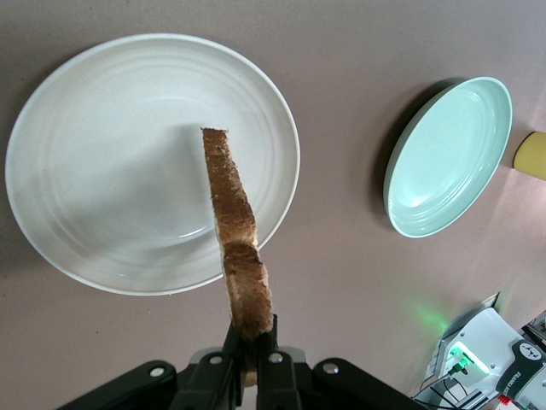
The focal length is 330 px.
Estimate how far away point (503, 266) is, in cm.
70.5
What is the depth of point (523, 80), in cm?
41.7
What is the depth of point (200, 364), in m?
0.115
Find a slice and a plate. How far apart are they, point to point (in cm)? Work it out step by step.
Slice: at (236, 235), depth ~ 13.5 cm
Plate: at (102, 171), depth ~ 22.0 cm
Difference across the image ~ 10.6 cm
Depth difference = 22.0 - 13.5 = 8.5 cm
Straight-line distance = sqrt(difference across the image**2 + depth difference**2) = sqrt(10.6**2 + 8.5**2) = 13.6 cm
